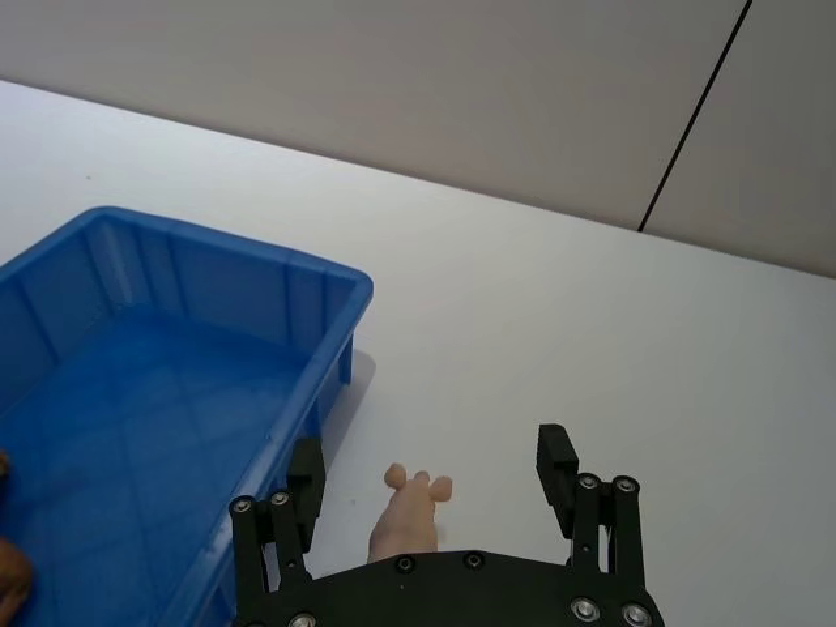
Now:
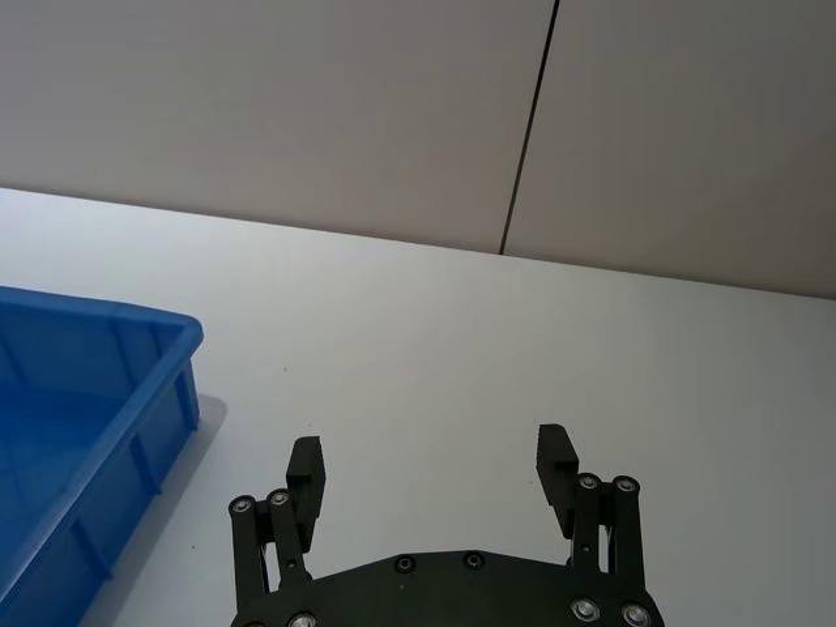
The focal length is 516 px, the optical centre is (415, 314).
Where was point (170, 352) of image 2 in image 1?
[345, 308]
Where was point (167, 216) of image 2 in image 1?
[304, 157]
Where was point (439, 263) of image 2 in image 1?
[579, 235]
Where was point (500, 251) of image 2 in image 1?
[640, 228]
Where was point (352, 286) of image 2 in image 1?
[490, 251]
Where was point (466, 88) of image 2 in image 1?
[647, 46]
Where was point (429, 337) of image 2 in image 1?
[572, 316]
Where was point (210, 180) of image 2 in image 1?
[350, 124]
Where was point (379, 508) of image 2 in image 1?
[530, 491]
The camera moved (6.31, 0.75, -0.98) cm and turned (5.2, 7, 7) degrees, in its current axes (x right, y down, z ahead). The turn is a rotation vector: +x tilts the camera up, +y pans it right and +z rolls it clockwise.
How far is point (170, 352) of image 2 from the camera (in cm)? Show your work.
Same point in image 1: (345, 308)
Lens distortion: small
Without the rotation = (345, 308) rotated by (-5.2, -7, -7) degrees = (282, 368)
Shift in x = 282 - 170 = 112 px
Pixels from centre = 282 - 415 = -133 px
Depth = (focal length · move right - pixels from centre · move ahead) / shift = (516 · 6.31 - (-133) · (-0.98)) / 112 = (3255.96 - 130.34) / 112 = 3125.62 / 112 = 27.9 cm
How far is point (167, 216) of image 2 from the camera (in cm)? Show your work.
Same point in image 1: (304, 157)
Lens distortion: small
Without the rotation = (304, 157) rotated by (-5.2, -7, -7) degrees = (223, 221)
Shift in x = 223 - 167 = 56 px
Pixels from centre = 223 - 415 = -192 px
Depth = (focal length · move right - pixels from centre · move ahead) / shift = (516 · 6.31 - (-192) · (-0.98)) / 56 = (3255.96 - 188.16) / 56 = 3067.8 / 56 = 54.8 cm
